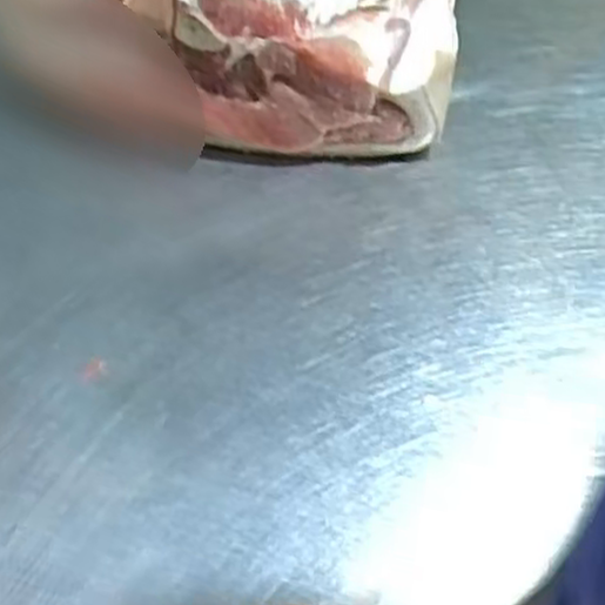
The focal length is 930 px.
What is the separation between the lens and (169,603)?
1.649 ft

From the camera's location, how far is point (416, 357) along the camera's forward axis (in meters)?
0.577

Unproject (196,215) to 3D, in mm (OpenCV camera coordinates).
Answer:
(-74, -61, 660)

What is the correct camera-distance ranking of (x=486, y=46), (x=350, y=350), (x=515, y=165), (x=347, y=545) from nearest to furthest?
(x=347, y=545), (x=350, y=350), (x=515, y=165), (x=486, y=46)

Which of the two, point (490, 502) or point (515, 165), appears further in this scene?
point (515, 165)

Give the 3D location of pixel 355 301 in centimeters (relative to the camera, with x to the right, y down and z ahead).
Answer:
(3.5, -0.1, 61.0)

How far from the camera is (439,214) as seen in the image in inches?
25.22

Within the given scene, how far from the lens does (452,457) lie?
537mm

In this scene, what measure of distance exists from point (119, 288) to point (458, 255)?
0.228 meters

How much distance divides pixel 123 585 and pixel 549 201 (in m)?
0.375

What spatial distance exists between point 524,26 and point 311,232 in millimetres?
275

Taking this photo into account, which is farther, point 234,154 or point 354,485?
point 234,154

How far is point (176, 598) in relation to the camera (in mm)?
504

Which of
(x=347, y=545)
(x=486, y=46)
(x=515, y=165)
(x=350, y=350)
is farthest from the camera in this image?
(x=486, y=46)

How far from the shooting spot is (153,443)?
22.08 inches

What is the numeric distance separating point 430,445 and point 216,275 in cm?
19.0

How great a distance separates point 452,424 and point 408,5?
0.978ft

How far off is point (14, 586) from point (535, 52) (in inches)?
21.26

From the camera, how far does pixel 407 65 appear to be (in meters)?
0.619

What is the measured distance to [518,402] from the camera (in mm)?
550

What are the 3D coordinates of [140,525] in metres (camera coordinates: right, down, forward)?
(-0.090, 0.125, 0.529)

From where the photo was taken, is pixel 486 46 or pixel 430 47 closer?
pixel 430 47

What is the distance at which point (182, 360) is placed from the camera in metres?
0.595
